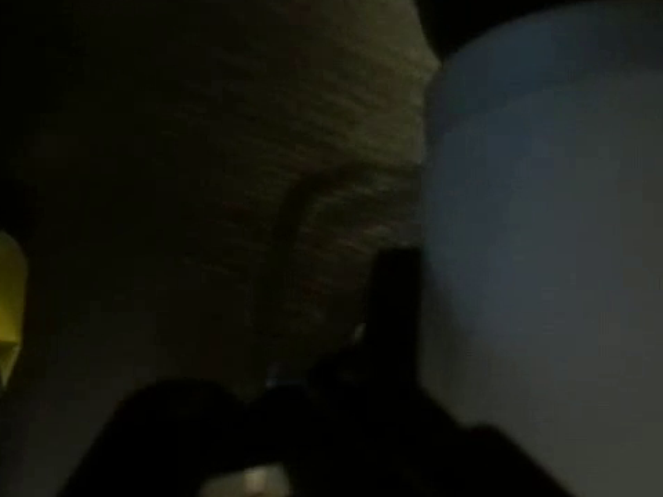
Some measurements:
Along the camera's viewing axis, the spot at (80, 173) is twenty-three centimetres out.
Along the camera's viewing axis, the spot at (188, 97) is twenty centimetres out.
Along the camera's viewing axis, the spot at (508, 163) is fourteen centimetres out.
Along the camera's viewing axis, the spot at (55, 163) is twenty-three centimetres out.
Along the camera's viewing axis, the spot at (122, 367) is thirty-two centimetres out.
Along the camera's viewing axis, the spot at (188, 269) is twenty-six centimetres out.
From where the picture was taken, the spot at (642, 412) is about twelve centimetres away.
